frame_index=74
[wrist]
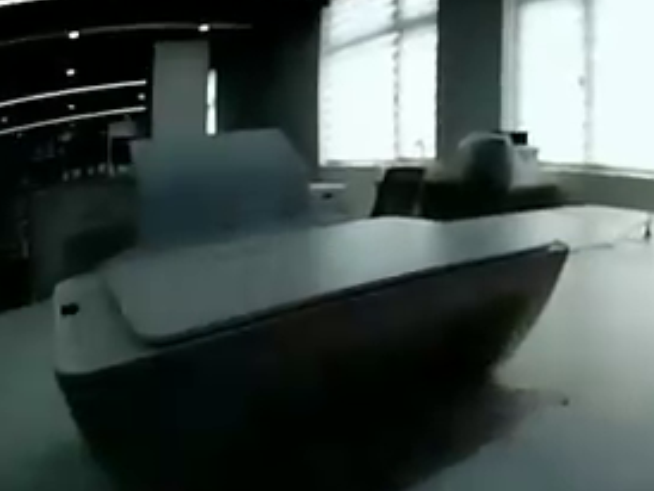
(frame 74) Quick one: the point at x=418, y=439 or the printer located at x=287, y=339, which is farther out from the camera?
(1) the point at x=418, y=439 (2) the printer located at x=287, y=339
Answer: 1
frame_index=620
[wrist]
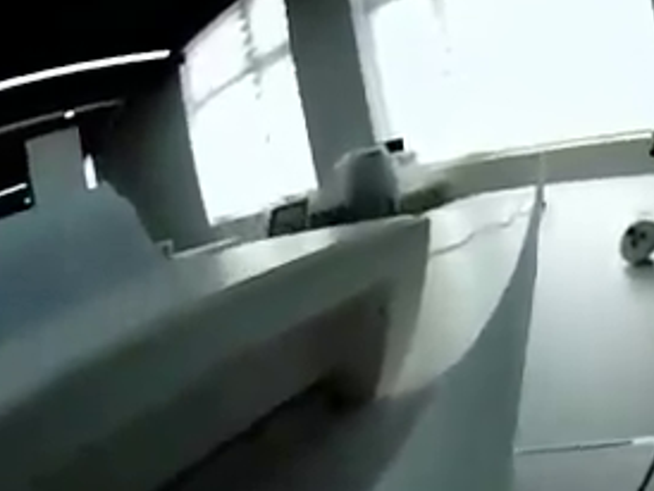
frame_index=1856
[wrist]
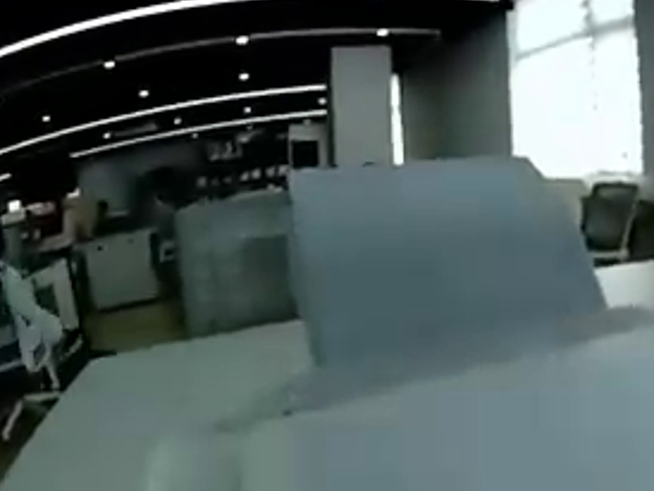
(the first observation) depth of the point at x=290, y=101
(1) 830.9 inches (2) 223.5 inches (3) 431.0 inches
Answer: 2
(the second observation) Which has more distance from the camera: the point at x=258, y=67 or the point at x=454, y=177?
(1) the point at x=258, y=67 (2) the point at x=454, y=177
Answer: 1
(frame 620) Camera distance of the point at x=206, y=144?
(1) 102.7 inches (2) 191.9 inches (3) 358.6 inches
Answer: 2
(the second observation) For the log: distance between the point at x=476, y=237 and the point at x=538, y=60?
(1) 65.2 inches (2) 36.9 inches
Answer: 1
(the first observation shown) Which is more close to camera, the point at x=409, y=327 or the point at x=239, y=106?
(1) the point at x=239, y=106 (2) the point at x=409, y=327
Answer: 2
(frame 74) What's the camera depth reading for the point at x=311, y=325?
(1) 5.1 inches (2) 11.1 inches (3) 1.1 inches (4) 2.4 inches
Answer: 2
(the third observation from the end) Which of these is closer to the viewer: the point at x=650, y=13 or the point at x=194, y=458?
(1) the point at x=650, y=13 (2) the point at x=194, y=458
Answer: 2
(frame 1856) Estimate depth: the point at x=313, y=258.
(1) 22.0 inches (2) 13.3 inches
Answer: 2
